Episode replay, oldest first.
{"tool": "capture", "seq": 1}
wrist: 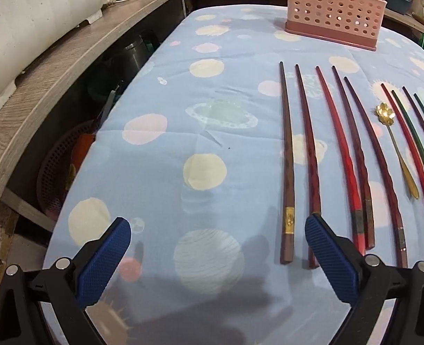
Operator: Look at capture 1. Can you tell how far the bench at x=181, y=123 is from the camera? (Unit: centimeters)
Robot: 20
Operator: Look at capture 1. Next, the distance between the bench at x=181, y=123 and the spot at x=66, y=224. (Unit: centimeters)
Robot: 15
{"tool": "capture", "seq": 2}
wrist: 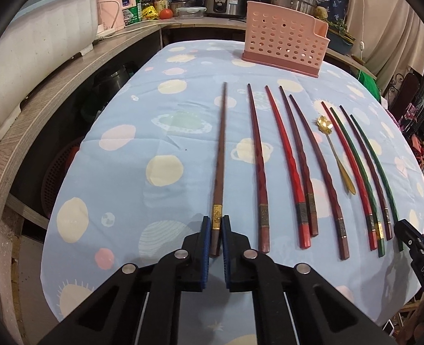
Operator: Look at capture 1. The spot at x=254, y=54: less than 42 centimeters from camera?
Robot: Yep.
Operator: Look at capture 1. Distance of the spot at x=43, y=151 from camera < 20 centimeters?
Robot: Nope.
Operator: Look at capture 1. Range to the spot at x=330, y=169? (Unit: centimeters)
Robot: 16
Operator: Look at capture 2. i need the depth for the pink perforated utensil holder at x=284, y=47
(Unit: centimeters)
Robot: 27
